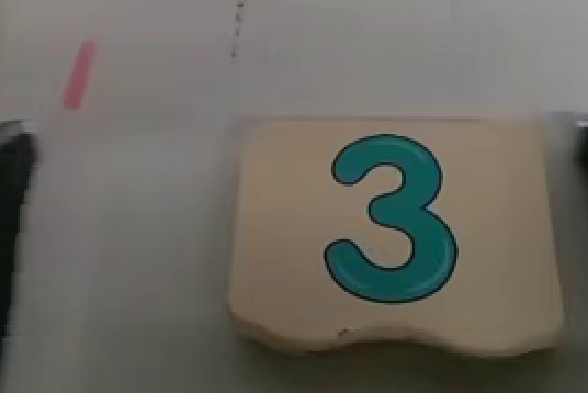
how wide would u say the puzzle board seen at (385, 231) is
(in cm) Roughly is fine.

Roughly 4 centimetres.

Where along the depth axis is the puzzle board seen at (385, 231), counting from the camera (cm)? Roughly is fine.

I'd estimate 10 centimetres.

